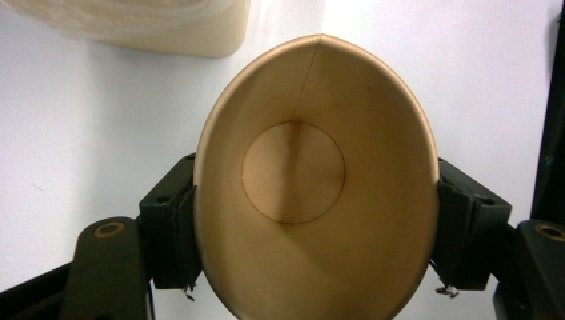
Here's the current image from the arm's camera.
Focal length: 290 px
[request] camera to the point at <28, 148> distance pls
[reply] 0.24m.
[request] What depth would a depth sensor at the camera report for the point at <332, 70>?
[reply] 0.08m.
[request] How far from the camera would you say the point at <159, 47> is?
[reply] 0.23m.
